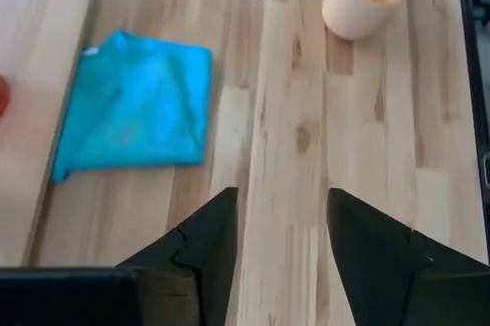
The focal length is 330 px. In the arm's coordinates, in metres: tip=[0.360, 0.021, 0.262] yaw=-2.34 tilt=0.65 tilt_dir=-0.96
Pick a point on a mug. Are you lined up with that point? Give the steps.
Mug: at (365, 0)
Going straight down, the gripper lands at: (233, 234)
Error right in the image ~ 0.146 m
Error up in the image ~ 0.268 m
Image right, in the arm's axes = (cos(yaw), sin(yaw)) = (cos(-2.34), sin(-2.34)) = (-0.696, -0.718)
Image up, in the arm's axes = (-sin(yaw), cos(yaw)) = (0.718, -0.696)
Move = error right * image right + error up * image up = 0.146 * (-0.696, -0.718) + 0.268 * (0.718, -0.696) = (0.091, -0.291) m
Target = tip + move = (0.360, 0.021) + (0.091, -0.291) = (0.451, -0.270) m
Length of the move = sqrt(0.091**2 + (-0.291)**2) = 0.305 m
Lined up (within 0.02 m)? 0.305 >= 0.02, so no
